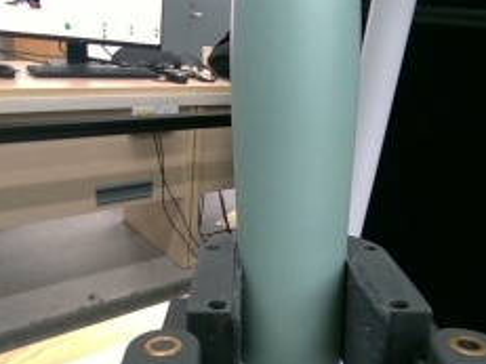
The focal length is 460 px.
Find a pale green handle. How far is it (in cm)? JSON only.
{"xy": [297, 32], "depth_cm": 7.9}
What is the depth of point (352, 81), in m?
0.09
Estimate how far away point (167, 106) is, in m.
1.50
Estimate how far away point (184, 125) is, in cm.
125.9
